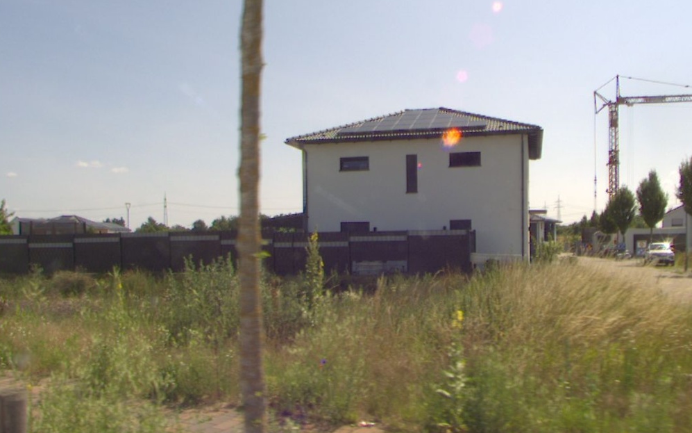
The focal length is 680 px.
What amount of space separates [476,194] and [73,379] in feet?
83.6

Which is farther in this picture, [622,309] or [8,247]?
[8,247]

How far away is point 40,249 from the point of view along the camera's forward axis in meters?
33.2

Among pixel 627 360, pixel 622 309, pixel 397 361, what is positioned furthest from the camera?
pixel 622 309

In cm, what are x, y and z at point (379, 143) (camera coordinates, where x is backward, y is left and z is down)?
(-3252, -159, -331)

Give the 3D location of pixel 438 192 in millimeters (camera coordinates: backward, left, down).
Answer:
(-31668, -4314, -1046)

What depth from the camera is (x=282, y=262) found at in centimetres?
2979

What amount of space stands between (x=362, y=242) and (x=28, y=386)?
22.1 meters

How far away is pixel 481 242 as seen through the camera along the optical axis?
31.1 m

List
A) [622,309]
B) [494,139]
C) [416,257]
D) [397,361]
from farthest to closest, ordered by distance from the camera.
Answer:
[494,139]
[416,257]
[622,309]
[397,361]

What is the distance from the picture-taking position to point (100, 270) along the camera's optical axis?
106 feet

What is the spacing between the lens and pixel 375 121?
3543cm

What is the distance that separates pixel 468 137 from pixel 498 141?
1.36 meters

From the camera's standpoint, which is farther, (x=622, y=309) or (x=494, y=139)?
(x=494, y=139)

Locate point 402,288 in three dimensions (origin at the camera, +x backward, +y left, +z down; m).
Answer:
(-22.98, -1.94, 2.36)

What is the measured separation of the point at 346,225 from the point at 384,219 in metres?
1.90

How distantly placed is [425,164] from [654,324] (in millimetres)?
25482

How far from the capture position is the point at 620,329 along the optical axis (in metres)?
7.16

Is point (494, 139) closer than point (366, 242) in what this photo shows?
No

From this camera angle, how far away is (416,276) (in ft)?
91.8

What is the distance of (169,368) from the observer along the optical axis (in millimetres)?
6576

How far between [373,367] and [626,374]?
2257mm

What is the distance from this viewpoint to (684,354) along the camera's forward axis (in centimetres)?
637
